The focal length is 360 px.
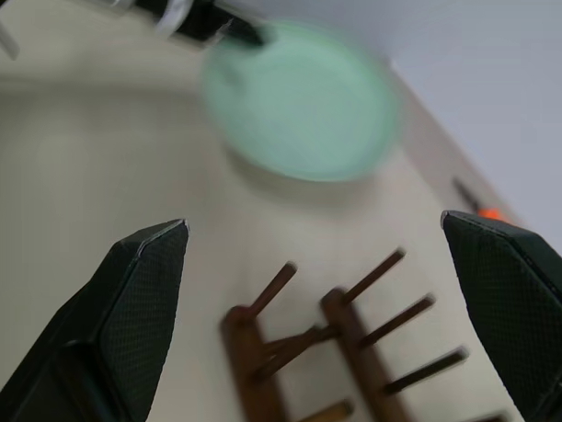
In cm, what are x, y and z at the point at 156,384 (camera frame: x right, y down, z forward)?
(-2.6, 3.7, 7.7)

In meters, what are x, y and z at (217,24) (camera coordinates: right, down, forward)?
(-0.055, -0.162, 0.311)

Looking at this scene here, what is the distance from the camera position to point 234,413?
234 mm

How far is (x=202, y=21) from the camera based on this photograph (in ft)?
0.992

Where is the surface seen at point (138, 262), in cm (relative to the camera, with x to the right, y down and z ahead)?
(-2.8, 1.0, 7.1)

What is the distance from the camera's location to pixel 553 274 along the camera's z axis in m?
0.066

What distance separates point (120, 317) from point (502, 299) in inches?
2.97

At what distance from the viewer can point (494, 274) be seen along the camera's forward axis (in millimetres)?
78

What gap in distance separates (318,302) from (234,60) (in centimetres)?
24.3

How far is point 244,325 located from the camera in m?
0.253

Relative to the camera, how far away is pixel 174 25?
0.287m

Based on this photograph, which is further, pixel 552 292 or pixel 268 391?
pixel 268 391

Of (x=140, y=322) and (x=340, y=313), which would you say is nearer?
(x=140, y=322)

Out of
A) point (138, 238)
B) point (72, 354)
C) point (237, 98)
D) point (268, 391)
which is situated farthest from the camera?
point (237, 98)

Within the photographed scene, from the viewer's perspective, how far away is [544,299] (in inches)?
2.50

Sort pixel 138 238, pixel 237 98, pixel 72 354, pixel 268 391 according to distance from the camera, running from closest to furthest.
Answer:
pixel 72 354, pixel 138 238, pixel 268 391, pixel 237 98

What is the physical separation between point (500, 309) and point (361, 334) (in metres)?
0.219

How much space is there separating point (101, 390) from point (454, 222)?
3.48 inches

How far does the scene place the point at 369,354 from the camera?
0.274 m

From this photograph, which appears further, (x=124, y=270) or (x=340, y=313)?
(x=340, y=313)

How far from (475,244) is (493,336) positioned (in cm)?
2.1

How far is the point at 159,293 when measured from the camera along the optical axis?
0.262 feet
